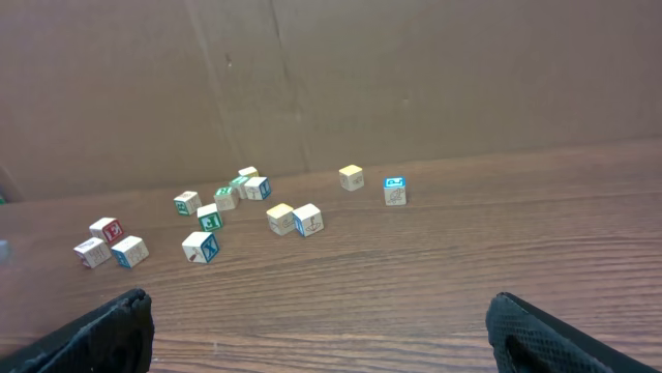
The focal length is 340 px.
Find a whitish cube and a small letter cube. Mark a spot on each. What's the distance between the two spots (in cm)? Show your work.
Whitish cube: at (93, 252), depth: about 47.7 cm
Small letter cube: at (394, 182), depth: about 48.3 cm
Gap in the image plane: about 44.3 cm
Depth gap = 48.3 - 47.7 = 0.6 cm
Total distance = sqrt(gap in the image plane^2 + depth gap^2) = sqrt(44.3^2 + 0.6^2) = 44.3 cm
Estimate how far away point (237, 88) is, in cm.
60.8
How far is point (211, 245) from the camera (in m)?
0.446
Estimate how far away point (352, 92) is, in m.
0.579
